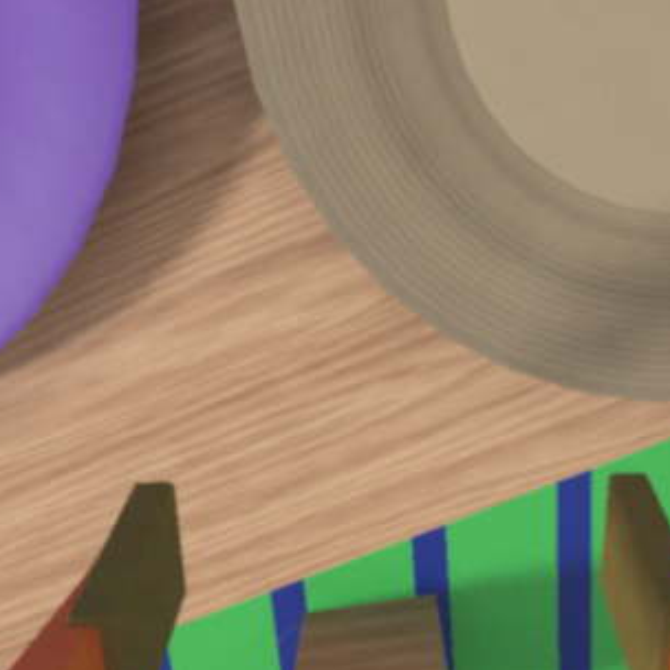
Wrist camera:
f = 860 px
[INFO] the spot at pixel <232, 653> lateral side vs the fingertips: left
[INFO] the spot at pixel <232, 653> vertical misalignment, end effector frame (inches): down 3
